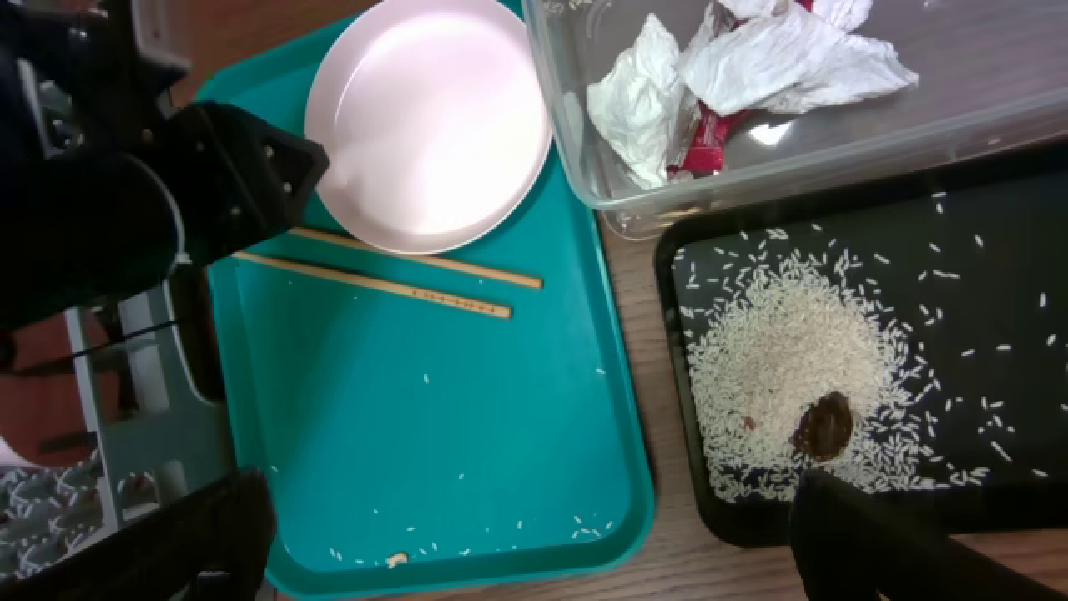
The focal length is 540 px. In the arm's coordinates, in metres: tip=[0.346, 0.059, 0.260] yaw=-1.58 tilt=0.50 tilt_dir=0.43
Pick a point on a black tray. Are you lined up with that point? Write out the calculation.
Black tray: pixel (1007, 191)
Going straight down, the gripper lands at: (623, 363)
Gap right in the image ≈ 0.211 m
Gap up in the image ≈ 0.100 m
Image right, in the arm's axes = (cos(yaw), sin(yaw)) = (cos(-1.58), sin(-1.58)) = (-0.009, -1.000)
Image up, in the arm's axes = (-sin(yaw), cos(yaw)) = (1.000, -0.009)
Move = gap right × image right + gap up × image up = 0.211 × (-0.009, -1.000) + 0.100 × (1.000, -0.009) = (0.098, -0.212) m
New position = tip + move = (0.346, 0.059) + (0.098, -0.212) = (0.444, -0.153) m
Length of the move = √(0.098² + (-0.212)²) = 0.234 m
Lined up (within 0.02 m)? 0.234 ≥ 0.02, so no
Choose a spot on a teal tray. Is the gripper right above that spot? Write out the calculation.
Teal tray: pixel (479, 453)
Going straight down, the gripper lands at: (623, 363)
Gap right in the image ≈ -0.100 m
Gap up in the image ≈ -0.067 m
Image right, in the arm's axes = (cos(yaw), sin(yaw)) = (cos(-1.58), sin(-1.58)) = (-0.009, -1.000)
Image up, in the arm's axes = (-sin(yaw), cos(yaw)) = (1.000, -0.009)
Move = gap right × image right + gap up × image up = -0.100 × (-0.009, -1.000) + (-0.067) × (1.000, -0.009) = (-0.066, 0.101) m
New position = tip + move = (0.346, 0.059) + (-0.066, 0.101) = (0.280, 0.160) m
Length of the move = √((-0.066)² + 0.101²) = 0.121 m
Lined up (within 0.02 m)? 0.121 ≥ 0.02, so no
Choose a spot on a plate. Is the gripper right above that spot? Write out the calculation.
Plate: pixel (424, 116)
Going straight down, the gripper lands at: (623, 363)
Gap right in the image ≈ -0.145 m
Gap up in the image ≈ 0.174 m
Image right, in the arm's axes = (cos(yaw), sin(yaw)) = (cos(-1.58), sin(-1.58)) = (-0.009, -1.000)
Image up, in the arm's axes = (-sin(yaw), cos(yaw)) = (1.000, -0.009)
Move = gap right × image right + gap up × image up = -0.145 × (-0.009, -1.000) + 0.174 × (1.000, -0.009) = (0.175, 0.143) m
New position = tip + move = (0.346, 0.059) + (0.175, 0.143) = (0.521, 0.202) m
Length of the move = √(0.175² + 0.143²) = 0.226 m
Lined up (within 0.02 m)? 0.226 ≥ 0.02, so no
